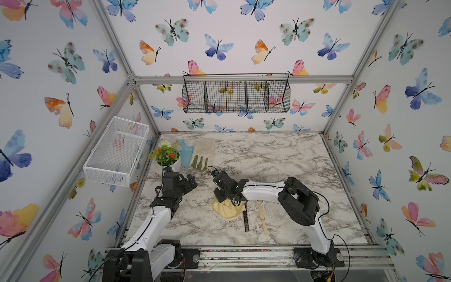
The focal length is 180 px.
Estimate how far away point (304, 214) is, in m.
0.515
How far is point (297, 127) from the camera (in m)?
1.253
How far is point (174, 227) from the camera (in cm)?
84.1
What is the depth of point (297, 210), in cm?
51.3
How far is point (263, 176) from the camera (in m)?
1.015
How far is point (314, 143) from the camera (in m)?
1.172
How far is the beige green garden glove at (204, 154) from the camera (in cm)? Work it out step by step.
Opposite edges: (194, 153), (213, 155)
Actual span ≈ 11.9 cm
Span in the image = √((213 - 194)² + (155 - 153)²) = 19 px
Depth = focal length · actual span / span in the image = 180 · 11.9 / 19 = 112.7 cm
